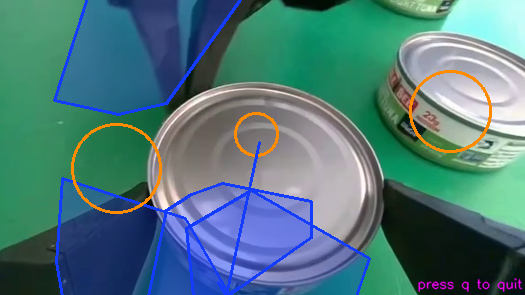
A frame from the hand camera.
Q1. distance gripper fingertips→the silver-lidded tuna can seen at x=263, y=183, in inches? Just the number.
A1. 0.4

